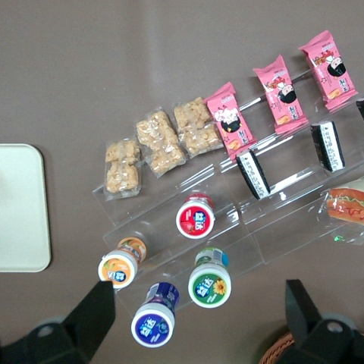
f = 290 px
remaining stroke from the jaw tips to the orange-lidded bottle @ column 120, row 268 - 10.5 inches
end effector tip to the green gum @ column 209, row 283 distance - 9.0 inches
the blue-lidded bottle @ column 154, row 322 lateral position vs fingertips - left: 3.1 inches
Hand cam up/down from the gripper's centerline for the blue-lidded bottle @ column 154, row 322 - down
the blue-lidded bottle @ column 154, row 322 forward distance from tips along the gripper's axis - 8.1 inches
the orange-lidded bottle @ column 120, row 268 side relative to gripper (left/right) - left
